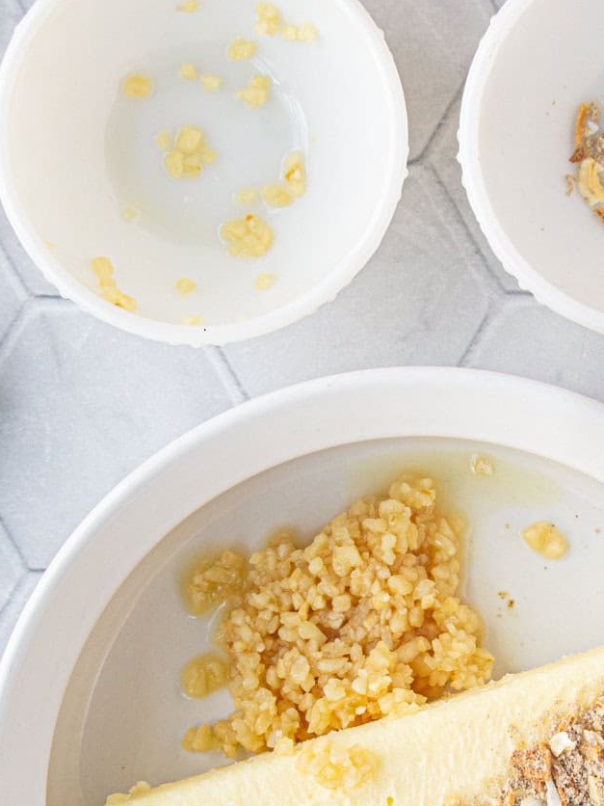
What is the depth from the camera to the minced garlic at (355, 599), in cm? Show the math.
Opposite edges: (180, 673), (462, 585)
Real size across the view ≈ 5.9 cm
Size in pixels = sqrt((462 - 180)^2 + (673 - 585)^2) = 295 px
Focal length ≈ 2250 px
Distance from the camera = focal length * real size / size in pixels = 2250 * 5.9 / 295 = 45.0 cm
